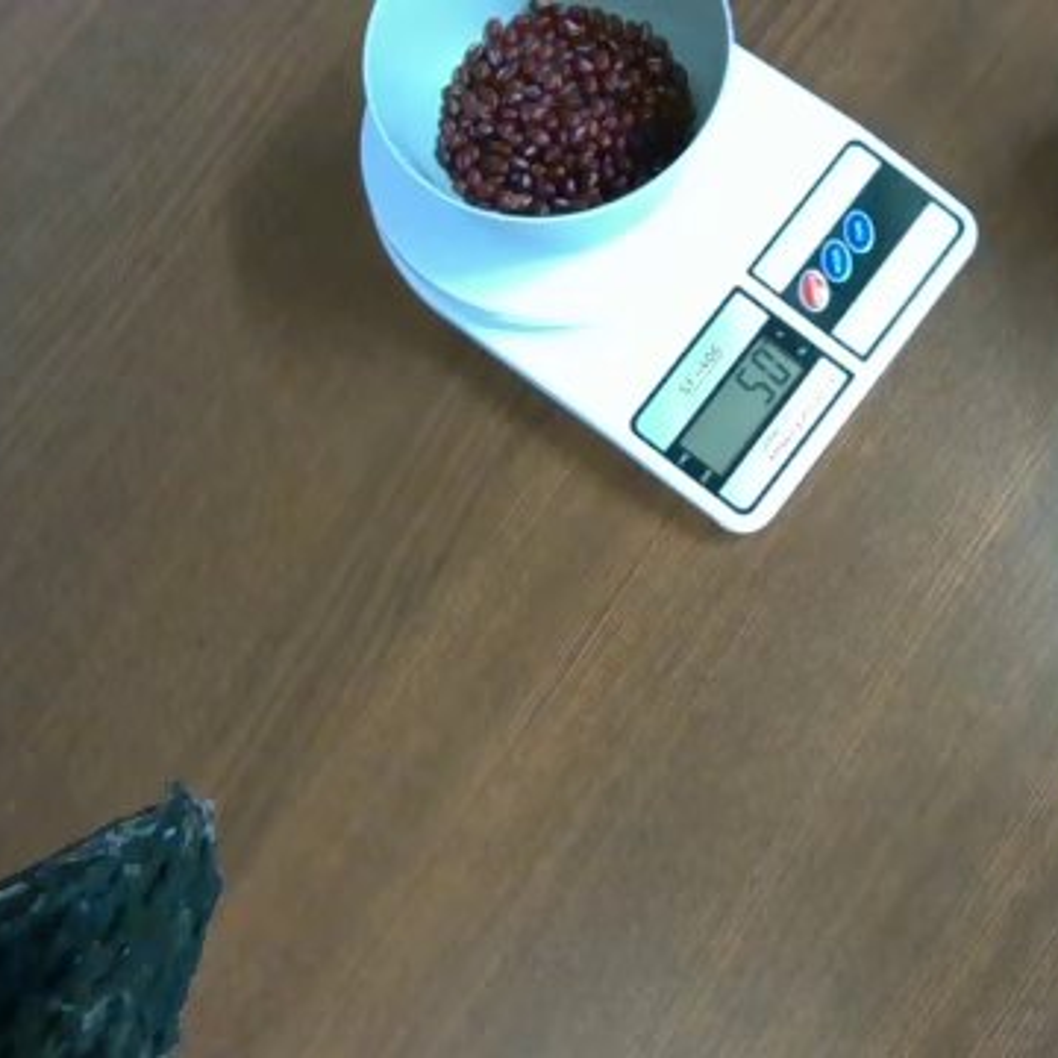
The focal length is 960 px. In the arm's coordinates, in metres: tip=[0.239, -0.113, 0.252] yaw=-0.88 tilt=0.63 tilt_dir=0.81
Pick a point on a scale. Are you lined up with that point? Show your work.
Scale: pixel (709, 333)
Spot straight below the gripper: (728, 739)
Gap right in the image ≈ -0.008 m
Gap up in the image ≈ 0.148 m
Image right, in the arm's axes = (cos(yaw), sin(yaw)) = (cos(-0.88), sin(-0.88)) = (0.637, -0.771)
Image up, in the arm's axes = (-sin(yaw), cos(yaw)) = (0.771, 0.637)
Move = gap right × image right + gap up × image up = -0.008 × (0.637, -0.771) + 0.148 × (0.771, 0.637) = (0.109, 0.100) m
Goal = tip + move = (0.239, -0.113) + (0.109, 0.100) = (0.348, -0.013) m
Distance to move = √(0.109² + 0.100²) = 0.148 m
Lined up (within 0.02 m)? 0.148 ≥ 0.02, so no
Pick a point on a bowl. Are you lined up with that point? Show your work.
Bowl: pixel (409, 89)
Spot straight below the gripper: (728, 739)
Gap right in the image ≈ -0.110 m
Gap up in the image ≈ 0.220 m
Image right, in the arm's axes = (cos(yaw), sin(yaw)) = (cos(-0.88), sin(-0.88)) = (0.637, -0.771)
Image up, in the arm's axes = (-sin(yaw), cos(yaw)) = (0.771, 0.637)
Move = gap right × image right + gap up × image up = -0.110 × (0.637, -0.771) + 0.220 × (0.771, 0.637) = (0.100, 0.225) m
Goal = tip + move = (0.239, -0.113) + (0.100, 0.225) = (0.339, 0.112) m
Distance to move = √(0.100² + 0.225²) = 0.246 m
Lined up (within 0.02 m)? 0.246 ≥ 0.02, so no
